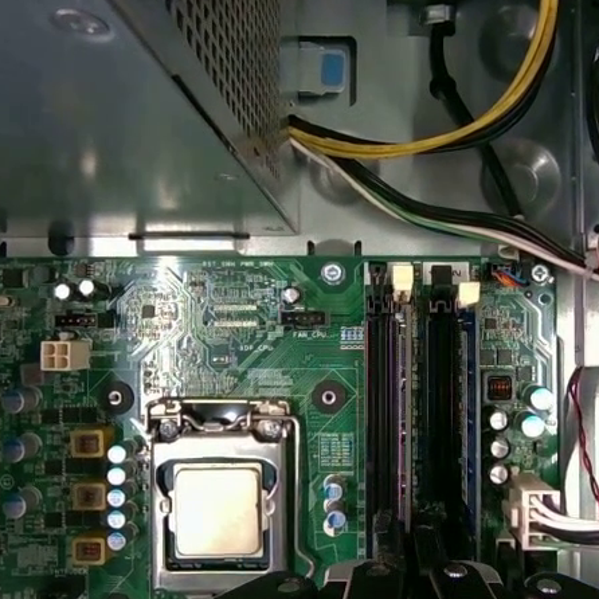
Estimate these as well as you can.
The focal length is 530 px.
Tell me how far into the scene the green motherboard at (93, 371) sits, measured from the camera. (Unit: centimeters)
That's 18.7 cm.
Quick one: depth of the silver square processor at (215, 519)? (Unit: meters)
It's 0.181 m away.
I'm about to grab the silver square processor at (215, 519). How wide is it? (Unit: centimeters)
Looks like 3.0 cm.
